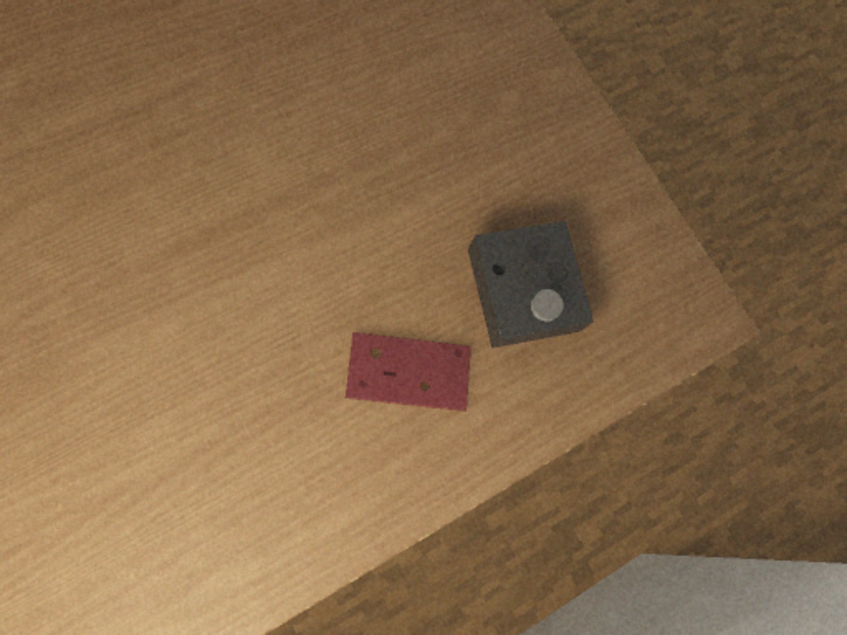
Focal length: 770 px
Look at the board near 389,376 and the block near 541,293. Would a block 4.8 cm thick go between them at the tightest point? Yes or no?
no
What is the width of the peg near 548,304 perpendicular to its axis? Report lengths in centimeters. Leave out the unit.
3.5
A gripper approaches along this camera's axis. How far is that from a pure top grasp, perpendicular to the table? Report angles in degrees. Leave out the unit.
18
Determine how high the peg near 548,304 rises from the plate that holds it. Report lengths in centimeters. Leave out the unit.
1.0
